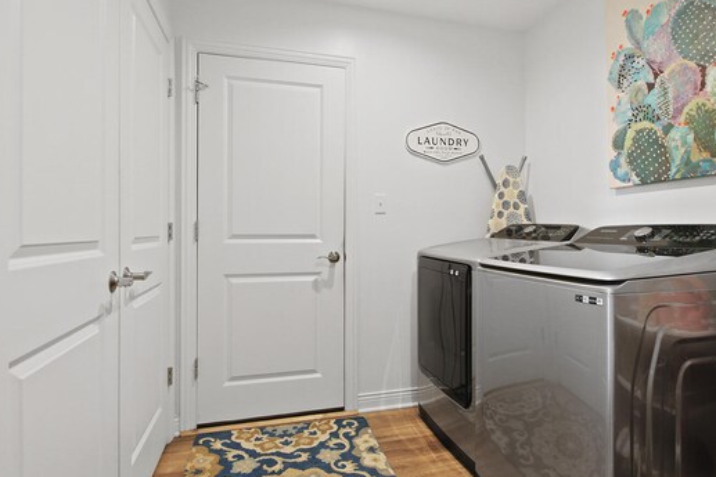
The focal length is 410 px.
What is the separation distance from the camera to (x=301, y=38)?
237cm

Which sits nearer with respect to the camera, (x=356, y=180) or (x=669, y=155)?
(x=669, y=155)

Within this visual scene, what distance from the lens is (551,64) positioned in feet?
8.07

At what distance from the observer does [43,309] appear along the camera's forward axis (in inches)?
38.0

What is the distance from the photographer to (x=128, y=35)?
4.87ft

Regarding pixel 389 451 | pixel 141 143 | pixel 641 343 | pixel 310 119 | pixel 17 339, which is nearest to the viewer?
pixel 17 339

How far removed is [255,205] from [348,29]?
118 cm

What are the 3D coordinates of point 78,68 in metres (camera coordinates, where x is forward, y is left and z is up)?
(1.11, 0.73, 0.45)

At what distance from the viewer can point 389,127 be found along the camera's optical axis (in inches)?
98.8

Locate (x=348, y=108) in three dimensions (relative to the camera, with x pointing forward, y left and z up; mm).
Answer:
(2441, 53, 776)

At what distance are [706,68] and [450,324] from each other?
148cm

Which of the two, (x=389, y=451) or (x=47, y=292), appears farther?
(x=389, y=451)

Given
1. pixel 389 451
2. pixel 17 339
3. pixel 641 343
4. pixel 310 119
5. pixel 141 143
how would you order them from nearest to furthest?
1. pixel 17 339
2. pixel 641 343
3. pixel 141 143
4. pixel 389 451
5. pixel 310 119

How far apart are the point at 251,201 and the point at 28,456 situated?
158cm

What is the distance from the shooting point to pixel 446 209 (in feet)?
8.59

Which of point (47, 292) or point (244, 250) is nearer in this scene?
point (47, 292)

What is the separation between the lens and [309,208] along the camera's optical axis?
7.91 ft

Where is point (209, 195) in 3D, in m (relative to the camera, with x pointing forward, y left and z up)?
(2.28, 0.80, 0.24)

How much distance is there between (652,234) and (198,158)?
86.0 inches

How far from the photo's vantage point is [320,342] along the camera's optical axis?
2431 mm

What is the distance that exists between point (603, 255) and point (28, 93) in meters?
1.66

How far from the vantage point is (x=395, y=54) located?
2.51m

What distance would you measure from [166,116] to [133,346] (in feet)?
3.71
